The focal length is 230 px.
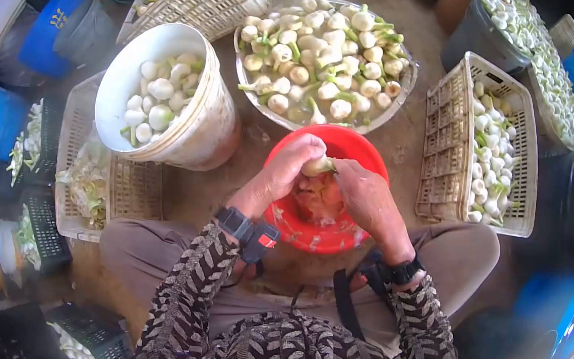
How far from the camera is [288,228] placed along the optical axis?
0.536m

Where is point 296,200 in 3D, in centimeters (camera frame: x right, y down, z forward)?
(2.7, 6.2, 70.8)

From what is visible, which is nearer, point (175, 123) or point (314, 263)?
point (175, 123)

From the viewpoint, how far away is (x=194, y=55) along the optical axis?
520mm

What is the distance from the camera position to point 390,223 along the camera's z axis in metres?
0.304

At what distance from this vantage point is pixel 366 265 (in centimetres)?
33.1

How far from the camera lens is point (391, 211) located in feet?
1.012

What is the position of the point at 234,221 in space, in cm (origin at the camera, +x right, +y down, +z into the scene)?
(-7.8, 6.0, 33.2)

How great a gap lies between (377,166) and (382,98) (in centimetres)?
21.3

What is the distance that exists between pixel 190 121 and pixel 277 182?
20.6 cm

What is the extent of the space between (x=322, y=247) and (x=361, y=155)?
0.224m

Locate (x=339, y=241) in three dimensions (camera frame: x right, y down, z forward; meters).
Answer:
(0.117, 0.140, 0.501)

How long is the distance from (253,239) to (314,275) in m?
0.439

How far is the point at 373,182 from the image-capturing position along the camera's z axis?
1.029 feet

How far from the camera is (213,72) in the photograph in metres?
0.409

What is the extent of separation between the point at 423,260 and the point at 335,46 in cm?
53.9

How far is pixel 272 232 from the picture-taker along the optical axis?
0.339m

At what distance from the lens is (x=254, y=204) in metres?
0.348

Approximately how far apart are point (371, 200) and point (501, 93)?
0.791m
